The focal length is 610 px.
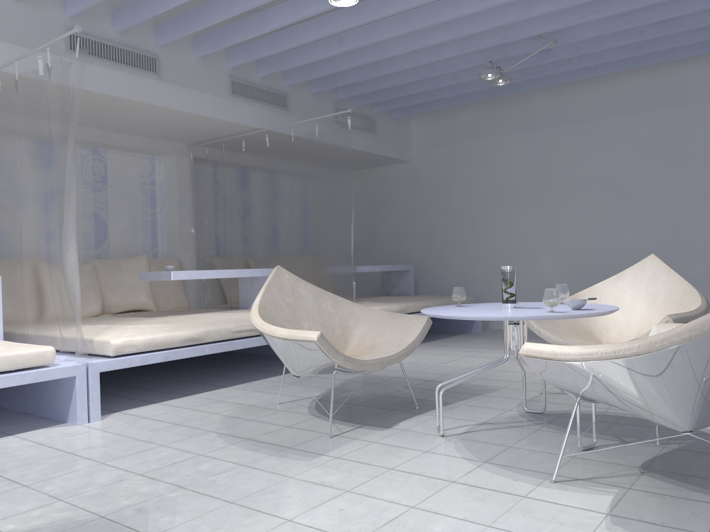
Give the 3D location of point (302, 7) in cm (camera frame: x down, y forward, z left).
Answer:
(-177, 420, 36)

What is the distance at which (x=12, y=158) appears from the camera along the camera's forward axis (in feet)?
11.8

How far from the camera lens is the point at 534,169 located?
6561 millimetres

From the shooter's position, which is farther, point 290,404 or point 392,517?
point 290,404

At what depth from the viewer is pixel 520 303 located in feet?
9.67

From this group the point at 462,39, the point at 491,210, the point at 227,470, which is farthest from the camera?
the point at 491,210

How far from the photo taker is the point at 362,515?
1818 mm

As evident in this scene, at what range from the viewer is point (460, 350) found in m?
5.25

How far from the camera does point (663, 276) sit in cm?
344

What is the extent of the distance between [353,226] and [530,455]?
2800 mm

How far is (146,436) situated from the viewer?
277 centimetres

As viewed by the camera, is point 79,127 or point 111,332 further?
point 79,127

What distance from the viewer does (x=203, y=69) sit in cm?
498

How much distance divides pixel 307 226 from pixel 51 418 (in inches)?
99.4

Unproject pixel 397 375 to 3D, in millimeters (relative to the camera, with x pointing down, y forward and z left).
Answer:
(735, 4140, -287)

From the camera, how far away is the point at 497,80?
17.0 ft

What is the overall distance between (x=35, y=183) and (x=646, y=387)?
3.16m

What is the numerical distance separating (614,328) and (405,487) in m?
1.99

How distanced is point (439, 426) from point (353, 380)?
1348mm

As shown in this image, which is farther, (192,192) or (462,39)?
(192,192)

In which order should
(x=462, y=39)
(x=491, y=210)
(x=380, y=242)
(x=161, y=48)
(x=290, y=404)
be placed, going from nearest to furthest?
(x=290, y=404) → (x=161, y=48) → (x=462, y=39) → (x=491, y=210) → (x=380, y=242)

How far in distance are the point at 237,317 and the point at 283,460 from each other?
209cm

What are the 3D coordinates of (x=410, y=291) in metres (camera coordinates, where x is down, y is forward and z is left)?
(0.29, 6.99, -0.63)
